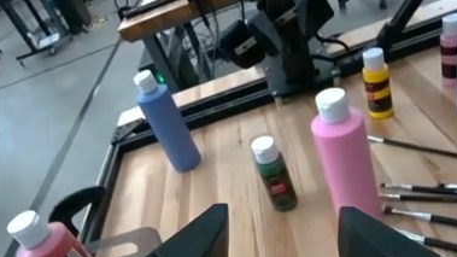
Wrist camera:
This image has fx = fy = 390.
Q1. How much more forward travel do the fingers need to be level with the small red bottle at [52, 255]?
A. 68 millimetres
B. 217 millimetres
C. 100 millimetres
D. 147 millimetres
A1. B

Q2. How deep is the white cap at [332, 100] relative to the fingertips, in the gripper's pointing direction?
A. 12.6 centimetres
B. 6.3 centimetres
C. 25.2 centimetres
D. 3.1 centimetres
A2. C

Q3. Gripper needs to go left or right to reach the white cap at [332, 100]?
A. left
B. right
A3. B

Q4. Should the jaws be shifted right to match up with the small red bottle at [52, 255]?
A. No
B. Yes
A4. A

